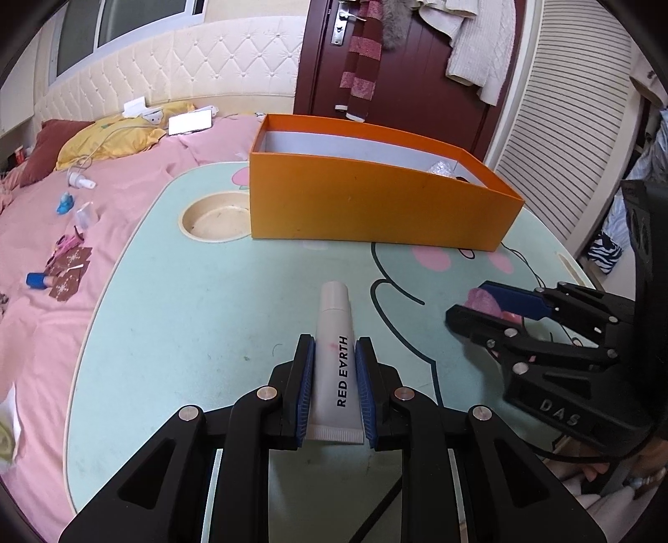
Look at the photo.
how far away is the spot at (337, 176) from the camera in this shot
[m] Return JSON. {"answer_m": 0.151}
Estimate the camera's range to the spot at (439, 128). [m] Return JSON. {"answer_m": 0.807}
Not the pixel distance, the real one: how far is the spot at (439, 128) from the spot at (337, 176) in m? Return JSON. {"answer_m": 0.935}
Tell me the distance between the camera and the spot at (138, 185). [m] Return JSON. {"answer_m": 0.394}
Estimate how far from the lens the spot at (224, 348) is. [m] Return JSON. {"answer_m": 0.121}
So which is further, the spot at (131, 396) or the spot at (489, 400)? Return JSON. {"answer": "spot at (489, 400)"}
